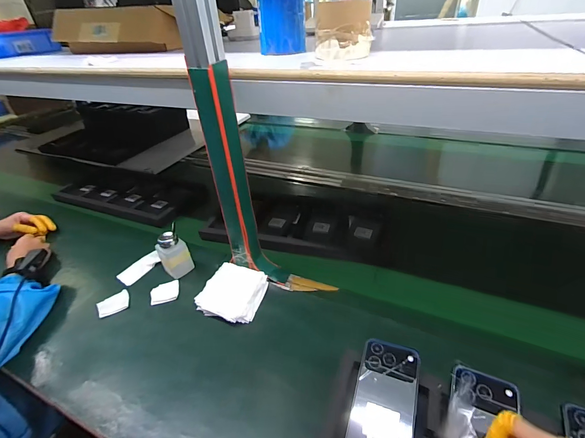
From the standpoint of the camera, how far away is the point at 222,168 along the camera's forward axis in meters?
0.51

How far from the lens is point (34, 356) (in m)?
0.55

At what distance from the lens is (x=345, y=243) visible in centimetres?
72.7

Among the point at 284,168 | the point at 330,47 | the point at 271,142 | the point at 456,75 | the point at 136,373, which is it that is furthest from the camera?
the point at 271,142

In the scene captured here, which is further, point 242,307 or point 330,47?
point 242,307

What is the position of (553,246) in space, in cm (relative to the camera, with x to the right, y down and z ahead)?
(67.9, 7.2, 78.2)

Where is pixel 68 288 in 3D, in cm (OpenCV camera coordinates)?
(-48.7, 15.2, 65.6)

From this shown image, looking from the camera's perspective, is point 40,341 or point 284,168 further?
point 284,168

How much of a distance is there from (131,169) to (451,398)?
1.18 metres

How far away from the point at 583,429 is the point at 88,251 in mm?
959

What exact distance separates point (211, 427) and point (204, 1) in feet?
1.95

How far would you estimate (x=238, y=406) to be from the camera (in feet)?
1.52

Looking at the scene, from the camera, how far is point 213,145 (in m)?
0.49

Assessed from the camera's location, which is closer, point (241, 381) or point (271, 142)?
point (241, 381)

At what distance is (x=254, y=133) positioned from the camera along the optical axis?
2095 millimetres

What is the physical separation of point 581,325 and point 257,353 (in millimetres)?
610

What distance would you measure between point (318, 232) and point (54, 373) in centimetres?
58.5

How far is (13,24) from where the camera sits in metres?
1.08

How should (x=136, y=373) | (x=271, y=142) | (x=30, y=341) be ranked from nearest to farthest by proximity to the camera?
1. (x=136, y=373)
2. (x=30, y=341)
3. (x=271, y=142)

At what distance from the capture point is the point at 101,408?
1.522 ft

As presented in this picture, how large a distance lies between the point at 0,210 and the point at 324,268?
0.90 metres

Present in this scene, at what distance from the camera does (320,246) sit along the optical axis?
2.384ft

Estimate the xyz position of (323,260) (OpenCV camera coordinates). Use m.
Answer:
(0.071, 0.096, 0.691)
